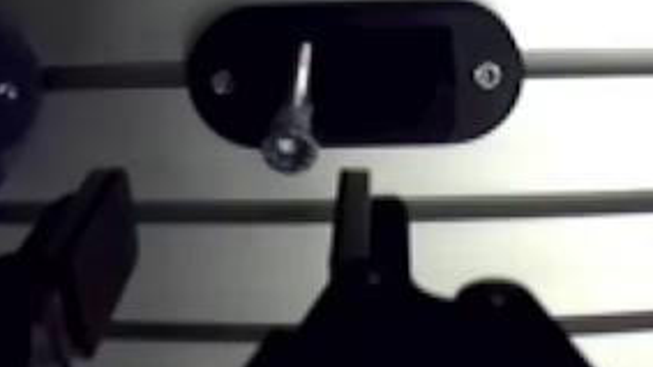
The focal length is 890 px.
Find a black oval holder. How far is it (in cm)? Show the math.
Position in the image: (418, 58)
Opposite edges: (187, 78), (522, 69)
Size in pixels = √((522 - 187)² + (78 - 69)²) = 335 px
True size ≈ 10.3 cm
Depth = focal length × true size / size in pixels = 890 × 10.3 / 335 = 27.4 cm
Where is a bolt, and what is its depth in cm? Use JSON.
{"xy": [488, 72], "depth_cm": 26.8}
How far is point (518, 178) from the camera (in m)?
0.29
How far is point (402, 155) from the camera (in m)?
0.29
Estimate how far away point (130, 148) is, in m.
0.29
